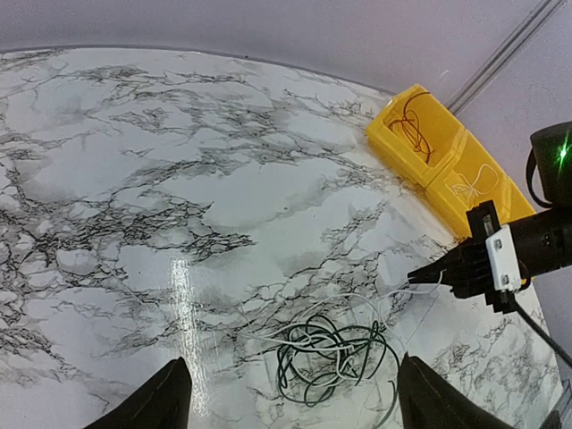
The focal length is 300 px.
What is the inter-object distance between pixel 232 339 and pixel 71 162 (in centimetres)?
23.3

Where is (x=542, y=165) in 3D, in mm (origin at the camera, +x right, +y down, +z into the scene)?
(207, -45, 186)

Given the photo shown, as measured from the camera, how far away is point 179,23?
1.228ft

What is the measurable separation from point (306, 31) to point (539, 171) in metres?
0.417

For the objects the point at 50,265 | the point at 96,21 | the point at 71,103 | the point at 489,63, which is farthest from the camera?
the point at 489,63

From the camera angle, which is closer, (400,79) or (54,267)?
(54,267)

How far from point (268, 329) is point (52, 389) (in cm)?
18.9

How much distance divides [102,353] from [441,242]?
0.423 metres

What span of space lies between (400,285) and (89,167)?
360 mm

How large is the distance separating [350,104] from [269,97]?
156mm

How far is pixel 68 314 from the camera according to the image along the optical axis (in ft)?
0.609

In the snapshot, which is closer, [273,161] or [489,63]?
[273,161]

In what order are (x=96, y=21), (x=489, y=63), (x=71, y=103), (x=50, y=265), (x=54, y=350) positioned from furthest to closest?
(x=489, y=63)
(x=96, y=21)
(x=71, y=103)
(x=50, y=265)
(x=54, y=350)

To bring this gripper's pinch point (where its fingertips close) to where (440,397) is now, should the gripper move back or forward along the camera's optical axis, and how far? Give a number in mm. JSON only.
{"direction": "back", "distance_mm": 30}

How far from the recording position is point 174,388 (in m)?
0.080

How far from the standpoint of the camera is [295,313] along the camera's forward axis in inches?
10.44

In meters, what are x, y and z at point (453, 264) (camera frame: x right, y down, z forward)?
(0.146, 0.040, 0.244)

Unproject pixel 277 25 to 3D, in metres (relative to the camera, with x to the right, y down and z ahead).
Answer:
(-0.023, -0.319, 0.423)

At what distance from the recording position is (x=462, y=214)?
392 millimetres

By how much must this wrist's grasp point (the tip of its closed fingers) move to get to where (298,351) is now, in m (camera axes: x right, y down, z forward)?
(0.005, 0.062, 0.155)

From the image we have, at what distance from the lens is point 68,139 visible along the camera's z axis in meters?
0.253

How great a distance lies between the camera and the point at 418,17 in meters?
0.442

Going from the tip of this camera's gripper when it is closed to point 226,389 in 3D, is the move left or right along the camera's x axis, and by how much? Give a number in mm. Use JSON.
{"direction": "left", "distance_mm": 52}

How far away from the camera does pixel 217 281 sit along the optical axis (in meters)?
0.252

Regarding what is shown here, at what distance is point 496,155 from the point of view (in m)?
0.598

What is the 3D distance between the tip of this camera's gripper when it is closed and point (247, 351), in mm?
154

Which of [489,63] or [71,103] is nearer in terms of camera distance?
[71,103]
